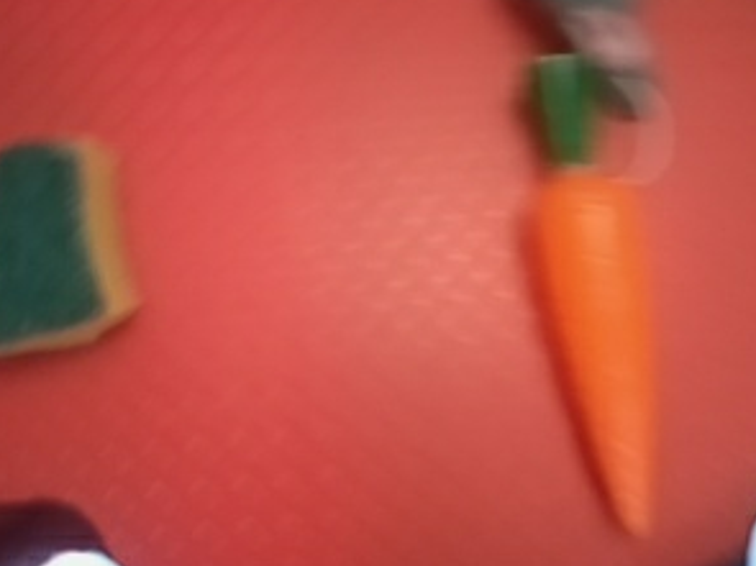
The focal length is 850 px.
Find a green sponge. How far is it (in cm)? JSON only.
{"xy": [52, 285], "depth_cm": 20.4}
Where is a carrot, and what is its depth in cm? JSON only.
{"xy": [588, 221], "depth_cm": 22.5}
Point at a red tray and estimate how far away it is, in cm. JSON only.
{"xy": [321, 452], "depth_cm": 23.2}
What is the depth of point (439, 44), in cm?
25.0
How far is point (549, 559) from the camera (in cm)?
23.4
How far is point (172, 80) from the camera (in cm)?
24.1
